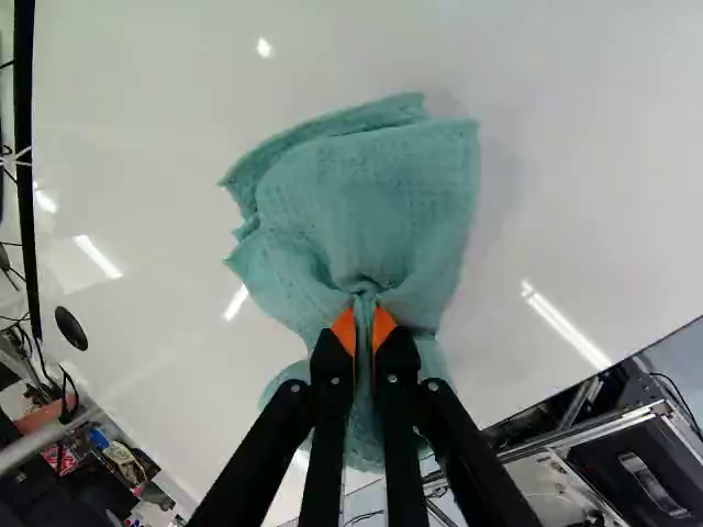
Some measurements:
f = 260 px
Operator: Estimate how far from the lens the green towel @ (356, 203) is.
Robot: Relative to the camera, the green towel @ (356, 203) sits at a depth of 16.3 cm.
Operator: quick q: point (598, 243) under 25 cm from the cam? True or false?
Robot: True.
Operator: Say the depth of point (322, 392).
Robot: Point (322, 392) appears at a camera distance of 12.1 cm.
Operator: Guess how far point (189, 102) is from the lens.
Robot: The distance between the lens and point (189, 102) is 20.6 cm.
Operator: Depth of point (169, 429) minus depth of point (562, 378)?
Robot: How much farther point (169, 429) is than point (562, 378) from the camera: 25.7 cm.
Operator: Determine whether point (341, 31) is located at a distance greater than 40 cm from the camera. True or false?
Robot: False.
